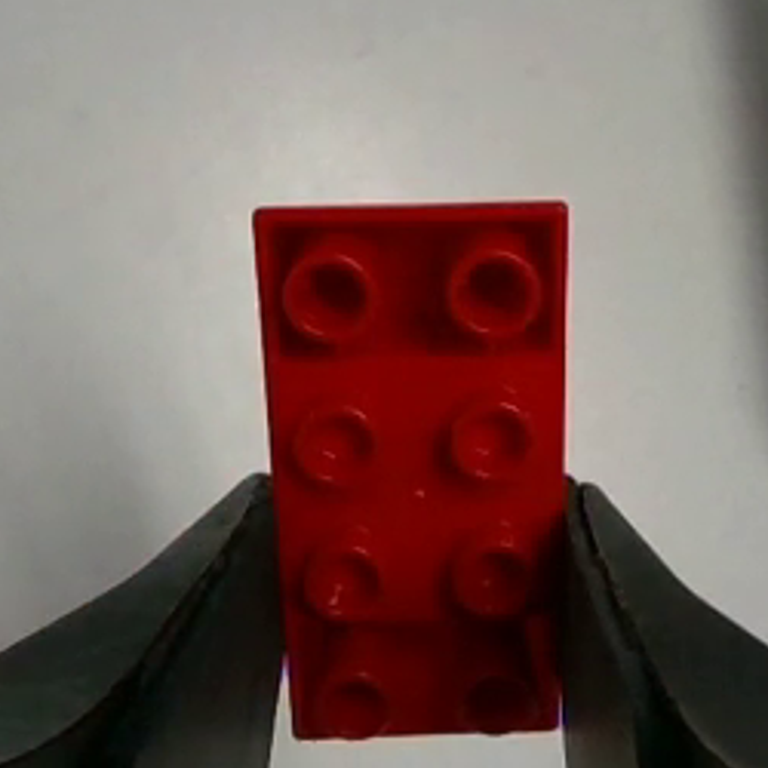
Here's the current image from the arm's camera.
Q: How about the studs-up red lego @ [410, 317], does it exceed 0.6in across? Write 1 for yes and 0 for no.
A: 1
Q: how long the studs-up red lego @ [410, 317] is?
A: 2.4in.
Q: Where along the depth axis is the studs-up red lego @ [410, 317], counting from the camera?
A: 5.1in.
